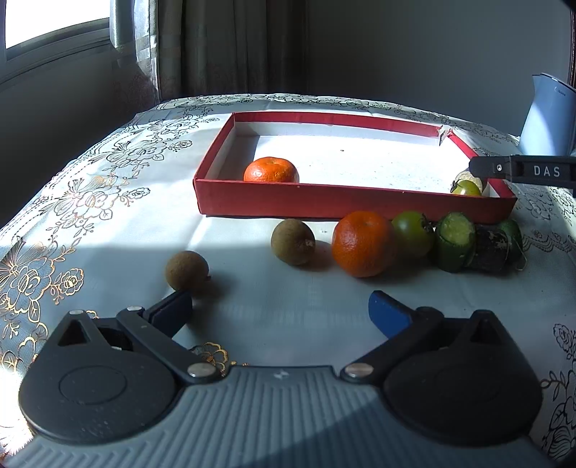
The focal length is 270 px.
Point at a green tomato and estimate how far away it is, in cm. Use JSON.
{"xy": [414, 233], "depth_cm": 16.4}
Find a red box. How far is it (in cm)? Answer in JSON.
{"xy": [230, 195], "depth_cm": 20.5}
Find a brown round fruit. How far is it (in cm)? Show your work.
Position in the image: (292, 242)
Opposite edges: (272, 231), (313, 252)
Apparent span = √((313 - 272)² + (252 - 231)²) = 46 px
Real span ≈ 3.0 cm
Depth = focal length × real span / apparent span = 270 × 3.0 / 46 = 17.6 cm
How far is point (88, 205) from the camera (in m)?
0.234
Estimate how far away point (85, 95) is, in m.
0.542
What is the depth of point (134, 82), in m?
0.579
